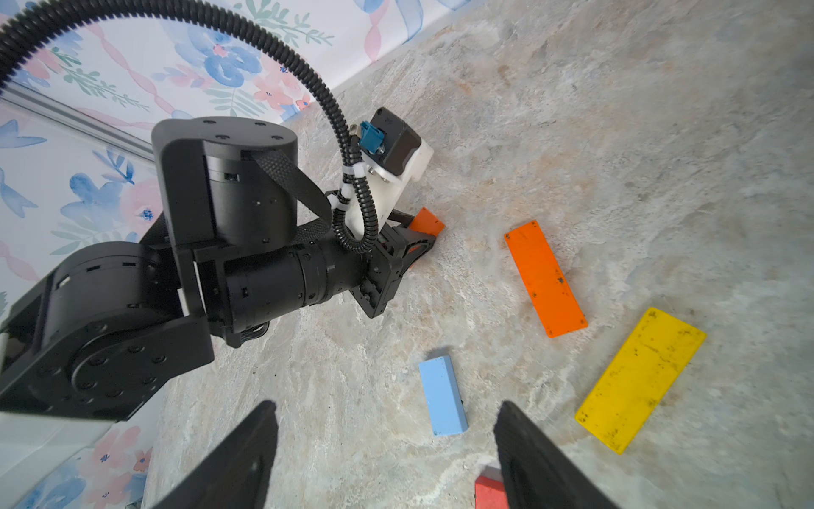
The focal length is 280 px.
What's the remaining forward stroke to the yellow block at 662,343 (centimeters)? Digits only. 8.3
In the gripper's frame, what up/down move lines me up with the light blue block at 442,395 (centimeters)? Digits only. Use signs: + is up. -13.7
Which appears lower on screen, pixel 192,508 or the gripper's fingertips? Pixel 192,508
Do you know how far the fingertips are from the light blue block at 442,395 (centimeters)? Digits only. 18.7
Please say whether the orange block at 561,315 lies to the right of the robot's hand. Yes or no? Yes
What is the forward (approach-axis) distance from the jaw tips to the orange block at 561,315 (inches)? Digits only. 4.7
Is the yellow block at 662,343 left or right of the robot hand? right
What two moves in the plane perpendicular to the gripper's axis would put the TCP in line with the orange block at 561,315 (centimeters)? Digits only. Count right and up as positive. (13.5, -5.3)
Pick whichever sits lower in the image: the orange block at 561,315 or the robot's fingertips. The robot's fingertips
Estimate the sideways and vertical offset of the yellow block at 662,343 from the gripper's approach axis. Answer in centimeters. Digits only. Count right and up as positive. (18.1, -4.6)
